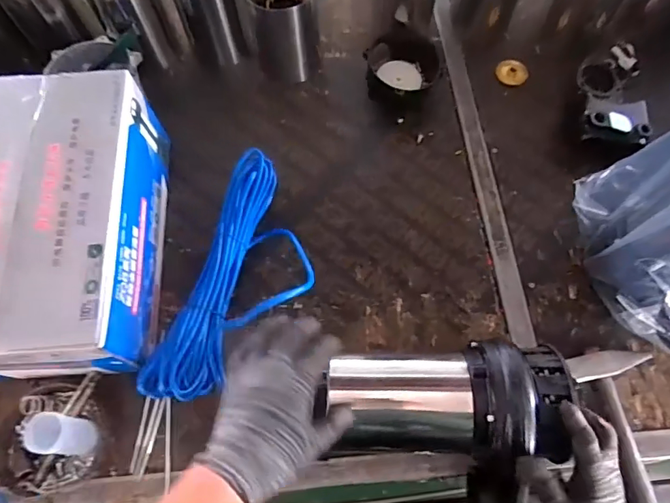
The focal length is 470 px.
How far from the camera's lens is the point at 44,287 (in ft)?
1.790

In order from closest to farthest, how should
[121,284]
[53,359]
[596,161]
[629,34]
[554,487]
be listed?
[554,487], [53,359], [121,284], [596,161], [629,34]

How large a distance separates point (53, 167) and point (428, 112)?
603mm

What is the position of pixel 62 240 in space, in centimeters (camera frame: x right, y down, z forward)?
(-33.1, -1.4, 57.0)

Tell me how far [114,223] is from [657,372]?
0.772m

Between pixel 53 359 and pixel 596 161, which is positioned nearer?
pixel 53 359

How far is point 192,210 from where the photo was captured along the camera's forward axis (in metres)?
0.776

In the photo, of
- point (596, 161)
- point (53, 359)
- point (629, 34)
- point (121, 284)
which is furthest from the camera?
point (629, 34)

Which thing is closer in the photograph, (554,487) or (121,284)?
(554,487)

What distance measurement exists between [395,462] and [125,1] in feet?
2.767

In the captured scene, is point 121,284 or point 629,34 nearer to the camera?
point 121,284

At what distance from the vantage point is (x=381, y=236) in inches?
30.02

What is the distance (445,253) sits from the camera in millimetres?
748

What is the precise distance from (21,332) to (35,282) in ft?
0.193

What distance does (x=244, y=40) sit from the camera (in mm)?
868

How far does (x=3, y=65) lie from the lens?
0.870m

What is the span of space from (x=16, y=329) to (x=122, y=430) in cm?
20.6

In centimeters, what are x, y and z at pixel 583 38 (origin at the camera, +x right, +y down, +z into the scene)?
(45.9, -39.3, 86.9)

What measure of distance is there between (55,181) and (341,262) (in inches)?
16.13

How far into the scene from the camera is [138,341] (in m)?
0.636

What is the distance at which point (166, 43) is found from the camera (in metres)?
0.880

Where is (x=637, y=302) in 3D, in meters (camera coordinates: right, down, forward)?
(0.418, 0.070, 0.650)

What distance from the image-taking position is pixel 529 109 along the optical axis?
87.0 cm
